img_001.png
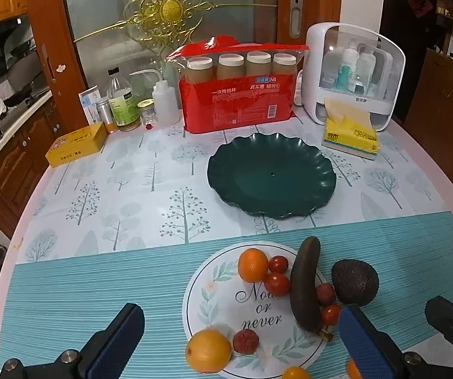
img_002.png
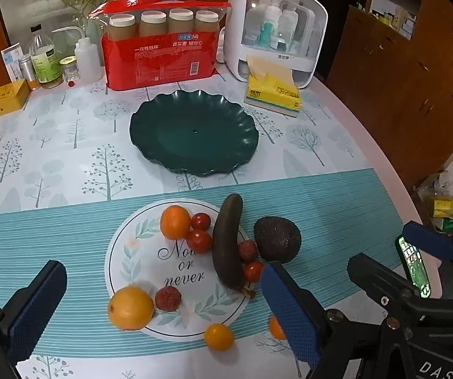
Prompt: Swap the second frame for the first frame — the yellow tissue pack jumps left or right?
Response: right

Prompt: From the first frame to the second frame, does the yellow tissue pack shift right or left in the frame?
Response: left

